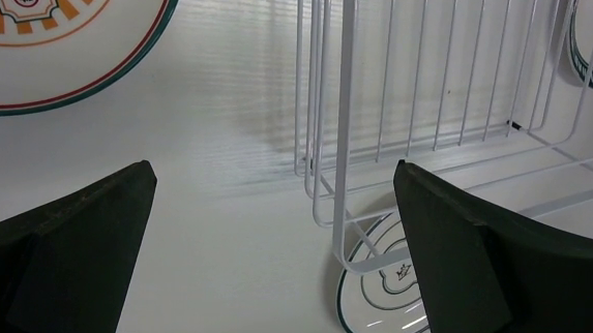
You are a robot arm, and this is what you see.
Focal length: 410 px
**Question:** Does the rack at x=433, y=65 sit on the left-hand side of the gripper in this picture?
**Answer:** No.

**Question:** Teleop check — nudging the hand 20 in forward, would it still be short of the rack at x=433, y=65?
**Answer:** No.

